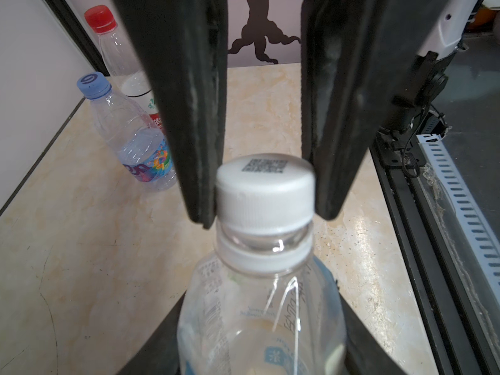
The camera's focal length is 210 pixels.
| width across the round blue cap near (94, 86) (centimetres) | 3.1 |
| the round blue cap near (94, 86) z-depth (centimetres) | 25.0 |
